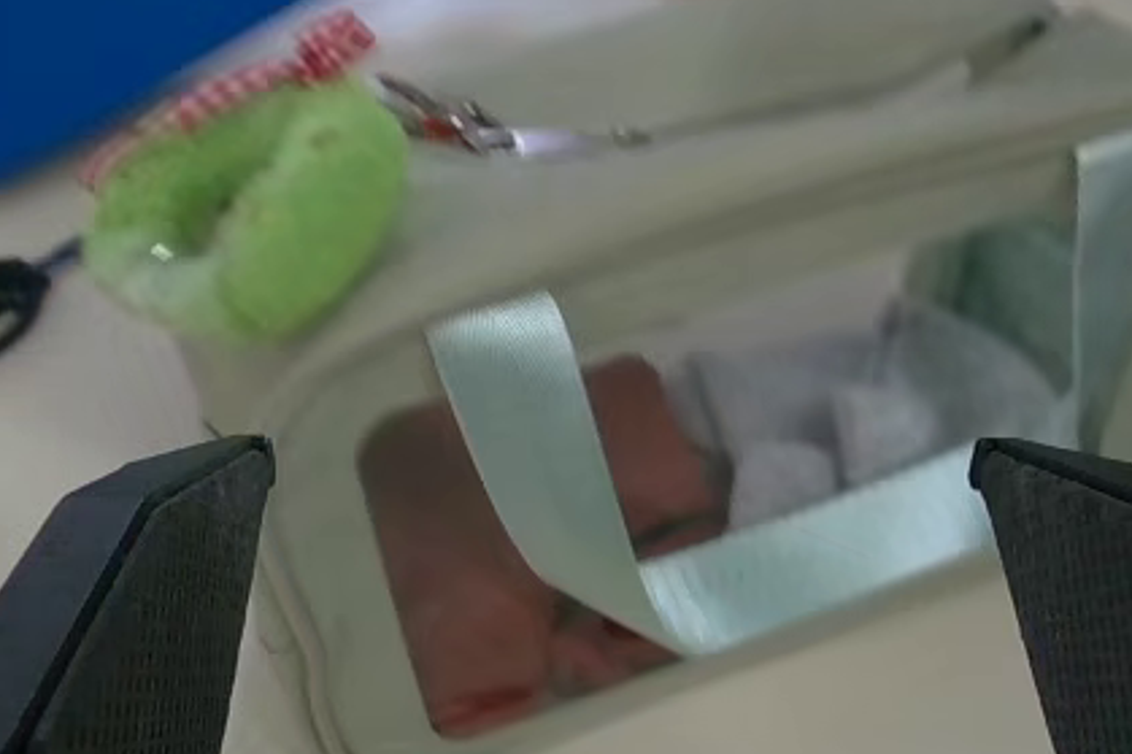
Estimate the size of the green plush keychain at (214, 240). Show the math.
Physical size: about 5.9 cm
Opposite edges: (105, 285), (405, 162)
Apparent size = sqrt((405 - 105)^2 + (285 - 162)^2) = 324 px
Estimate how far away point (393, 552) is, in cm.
21.7
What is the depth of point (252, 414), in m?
0.185
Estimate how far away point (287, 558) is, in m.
0.206
